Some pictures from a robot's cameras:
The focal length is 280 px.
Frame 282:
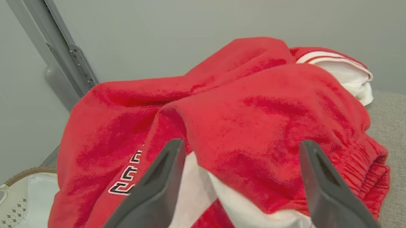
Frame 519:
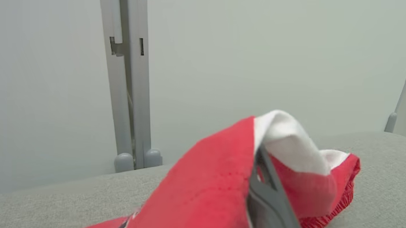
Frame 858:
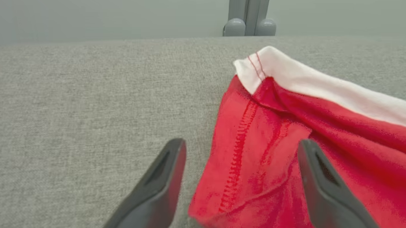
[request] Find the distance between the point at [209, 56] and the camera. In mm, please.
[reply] 237
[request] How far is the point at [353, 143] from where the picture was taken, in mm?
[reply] 128
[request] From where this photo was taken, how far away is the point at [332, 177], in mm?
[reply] 80
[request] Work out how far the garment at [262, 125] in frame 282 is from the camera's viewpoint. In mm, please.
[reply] 136
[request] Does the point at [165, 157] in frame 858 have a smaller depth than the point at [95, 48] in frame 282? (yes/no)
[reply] Yes.
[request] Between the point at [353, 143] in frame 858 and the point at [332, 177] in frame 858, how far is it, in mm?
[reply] 59
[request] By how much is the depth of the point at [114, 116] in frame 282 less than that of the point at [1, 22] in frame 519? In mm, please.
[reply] 268
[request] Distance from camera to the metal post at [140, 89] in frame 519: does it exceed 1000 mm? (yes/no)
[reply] No.
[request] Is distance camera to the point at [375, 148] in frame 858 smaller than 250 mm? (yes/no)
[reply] Yes.
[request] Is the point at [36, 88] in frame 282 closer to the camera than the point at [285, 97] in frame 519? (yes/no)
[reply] Yes.
